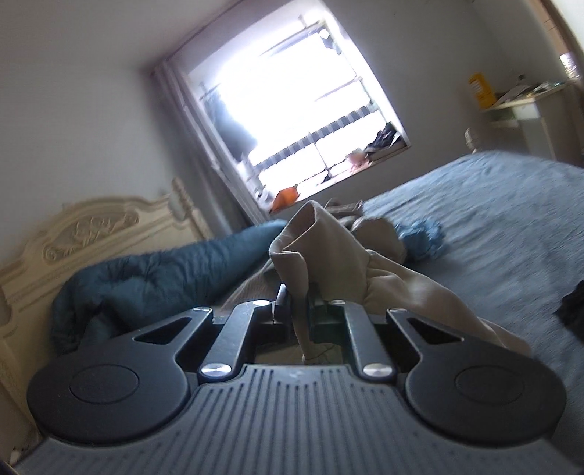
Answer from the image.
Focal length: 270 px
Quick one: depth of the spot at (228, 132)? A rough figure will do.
8ft
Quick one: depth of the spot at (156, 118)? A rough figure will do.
7ft
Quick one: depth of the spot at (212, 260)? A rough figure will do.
4ft
